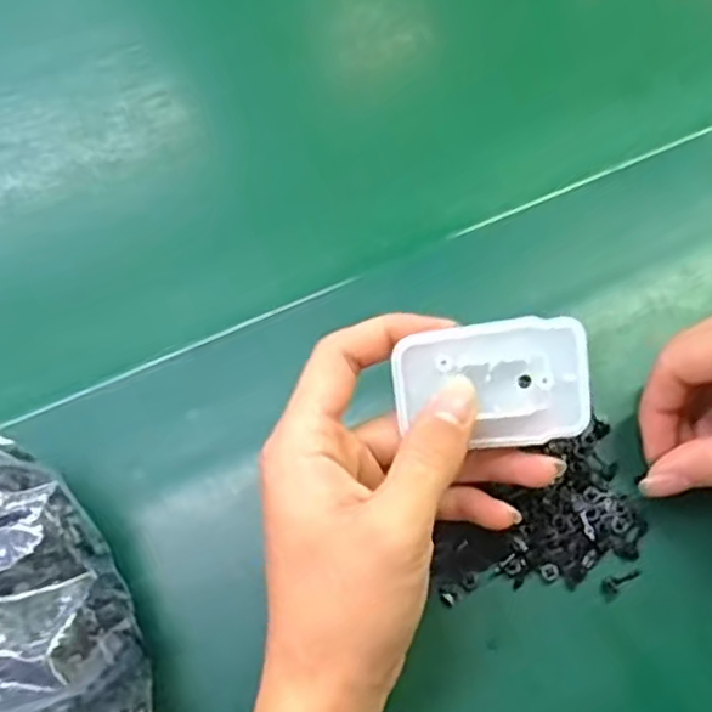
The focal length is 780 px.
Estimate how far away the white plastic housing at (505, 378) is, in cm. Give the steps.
Opposite edges: (394, 398), (590, 374)
Physical size ≈ 7.1 cm
Size in the image = sqrt((590 - 394)^2 + (398 - 374)^2) = 197 px
Distance from the camera = focal length * physical size / size in the image = 780 * 7.1 / 197 = 28.1 cm
